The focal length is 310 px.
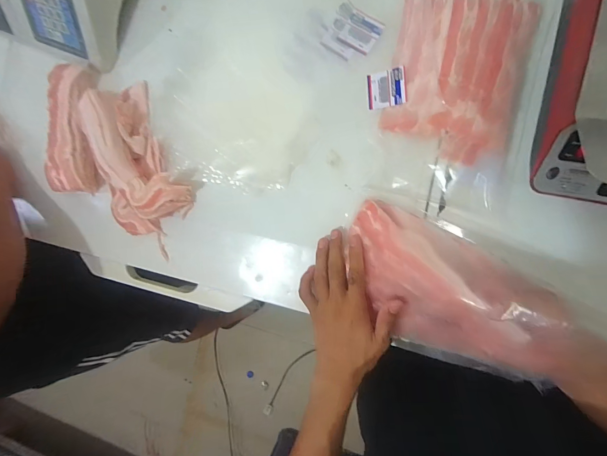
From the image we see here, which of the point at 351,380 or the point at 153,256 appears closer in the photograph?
the point at 351,380

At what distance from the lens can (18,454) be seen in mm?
1608

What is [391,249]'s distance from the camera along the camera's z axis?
1.288 ft

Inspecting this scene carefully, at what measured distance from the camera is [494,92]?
0.374 m

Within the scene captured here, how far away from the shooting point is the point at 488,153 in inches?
15.06

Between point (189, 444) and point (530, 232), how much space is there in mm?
1727

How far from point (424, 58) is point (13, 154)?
698 mm

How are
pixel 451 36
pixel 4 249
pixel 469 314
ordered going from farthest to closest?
pixel 4 249, pixel 451 36, pixel 469 314

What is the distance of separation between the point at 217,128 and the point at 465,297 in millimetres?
404

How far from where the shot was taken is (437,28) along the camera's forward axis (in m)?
0.387

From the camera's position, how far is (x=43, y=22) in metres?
0.502

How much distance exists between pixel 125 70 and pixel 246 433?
1610 mm

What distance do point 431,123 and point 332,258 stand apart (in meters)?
0.219

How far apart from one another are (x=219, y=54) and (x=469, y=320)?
19.60 inches

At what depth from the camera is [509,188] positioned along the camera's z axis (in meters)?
0.389

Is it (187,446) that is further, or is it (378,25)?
(187,446)

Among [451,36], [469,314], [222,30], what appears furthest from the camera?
[222,30]

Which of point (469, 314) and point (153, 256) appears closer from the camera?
point (469, 314)

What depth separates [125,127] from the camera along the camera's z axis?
47.9 cm

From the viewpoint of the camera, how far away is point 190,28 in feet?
1.588

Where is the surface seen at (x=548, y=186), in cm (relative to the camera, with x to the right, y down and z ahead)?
(28.3, -4.8, 35.0)

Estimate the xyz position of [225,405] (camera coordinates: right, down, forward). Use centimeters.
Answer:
(-37.3, 85.6, 153.7)

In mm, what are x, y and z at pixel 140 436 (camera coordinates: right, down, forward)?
(-825, 1057, 1630)
